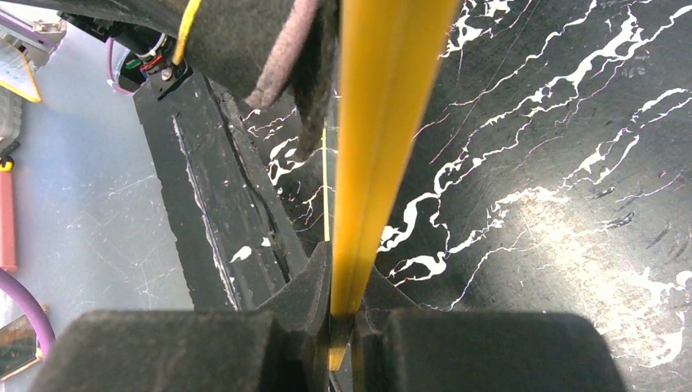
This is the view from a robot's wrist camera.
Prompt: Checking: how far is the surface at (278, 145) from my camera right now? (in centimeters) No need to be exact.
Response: About 39 cm.

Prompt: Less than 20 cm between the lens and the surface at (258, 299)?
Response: No.

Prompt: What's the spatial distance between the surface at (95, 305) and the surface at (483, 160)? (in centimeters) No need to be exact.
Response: ~51 cm

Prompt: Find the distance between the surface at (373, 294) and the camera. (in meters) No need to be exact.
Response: It's roughly 0.09 m from the lens.

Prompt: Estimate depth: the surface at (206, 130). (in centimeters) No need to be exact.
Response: Looks like 45 cm.

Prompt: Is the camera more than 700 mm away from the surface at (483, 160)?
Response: No.

